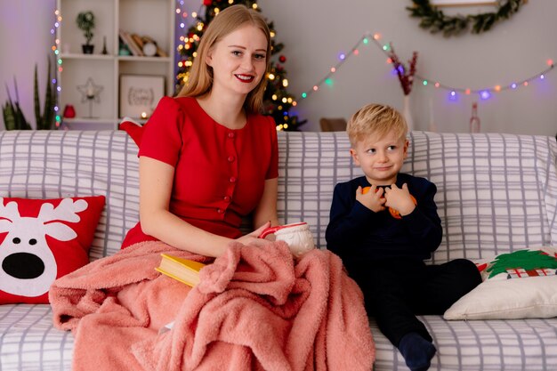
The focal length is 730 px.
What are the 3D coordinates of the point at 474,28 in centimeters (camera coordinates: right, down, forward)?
(138, -110, 512)

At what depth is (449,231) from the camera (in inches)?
88.4

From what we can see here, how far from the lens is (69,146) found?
7.35ft

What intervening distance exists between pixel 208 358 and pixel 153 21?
3.85 metres

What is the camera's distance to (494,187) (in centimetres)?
230

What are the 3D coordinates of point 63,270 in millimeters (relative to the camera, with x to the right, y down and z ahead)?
(-583, 229, 1980)

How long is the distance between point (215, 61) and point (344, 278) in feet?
2.40

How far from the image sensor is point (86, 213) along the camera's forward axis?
2.09m

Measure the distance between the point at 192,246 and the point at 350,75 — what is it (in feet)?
11.7

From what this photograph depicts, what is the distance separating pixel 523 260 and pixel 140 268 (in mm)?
1038

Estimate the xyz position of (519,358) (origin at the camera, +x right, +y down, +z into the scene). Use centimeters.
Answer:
(56, 40, 169)

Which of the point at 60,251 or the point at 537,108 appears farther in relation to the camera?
the point at 537,108

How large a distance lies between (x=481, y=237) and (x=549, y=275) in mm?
348

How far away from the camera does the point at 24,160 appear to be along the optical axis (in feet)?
7.29

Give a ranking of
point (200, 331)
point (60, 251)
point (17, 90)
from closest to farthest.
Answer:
point (200, 331) < point (60, 251) < point (17, 90)

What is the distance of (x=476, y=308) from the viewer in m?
1.83

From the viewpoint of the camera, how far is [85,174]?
2.21 metres

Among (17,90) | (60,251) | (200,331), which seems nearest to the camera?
(200,331)

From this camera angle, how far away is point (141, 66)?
5055mm

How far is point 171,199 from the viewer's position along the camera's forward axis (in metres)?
2.01

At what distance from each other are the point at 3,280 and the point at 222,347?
759 mm

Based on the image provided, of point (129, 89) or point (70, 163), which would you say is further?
point (129, 89)

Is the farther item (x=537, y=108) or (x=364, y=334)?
(x=537, y=108)
